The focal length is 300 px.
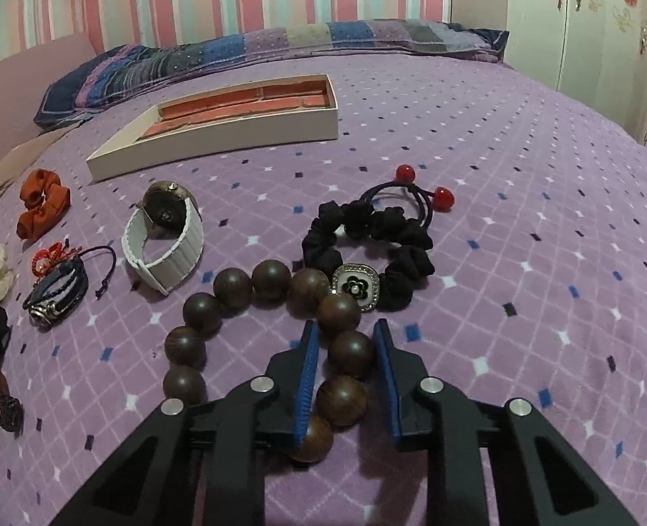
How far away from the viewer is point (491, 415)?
64 millimetres

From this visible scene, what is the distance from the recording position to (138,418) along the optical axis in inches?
4.05

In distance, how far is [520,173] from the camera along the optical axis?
9.05 inches

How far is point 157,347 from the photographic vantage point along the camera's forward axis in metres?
0.130

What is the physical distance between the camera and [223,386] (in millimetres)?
116

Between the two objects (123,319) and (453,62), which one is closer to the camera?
(123,319)

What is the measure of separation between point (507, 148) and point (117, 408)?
1.339 ft

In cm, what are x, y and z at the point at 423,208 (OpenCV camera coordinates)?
(6.6, -3.6, 18.6)

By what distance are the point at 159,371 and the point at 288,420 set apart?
88 mm

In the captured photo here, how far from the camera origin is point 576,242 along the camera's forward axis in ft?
0.512

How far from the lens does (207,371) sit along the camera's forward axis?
0.120 metres

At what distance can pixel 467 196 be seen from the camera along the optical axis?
0.204m

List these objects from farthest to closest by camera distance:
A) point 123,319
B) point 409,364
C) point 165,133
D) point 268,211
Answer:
1. point 165,133
2. point 268,211
3. point 123,319
4. point 409,364

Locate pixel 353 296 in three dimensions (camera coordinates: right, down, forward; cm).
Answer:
(1.4, 1.5, 13.4)

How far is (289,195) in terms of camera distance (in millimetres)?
214

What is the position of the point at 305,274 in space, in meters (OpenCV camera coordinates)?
(-0.008, 0.005, 0.135)

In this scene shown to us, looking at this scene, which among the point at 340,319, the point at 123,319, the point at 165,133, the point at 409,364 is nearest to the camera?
the point at 409,364

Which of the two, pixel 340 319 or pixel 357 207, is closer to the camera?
pixel 340 319

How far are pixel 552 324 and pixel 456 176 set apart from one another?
0.506 feet

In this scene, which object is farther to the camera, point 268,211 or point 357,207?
point 268,211

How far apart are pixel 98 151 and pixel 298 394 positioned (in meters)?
0.427

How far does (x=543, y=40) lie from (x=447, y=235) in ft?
5.210

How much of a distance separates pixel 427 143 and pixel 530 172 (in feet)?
0.376
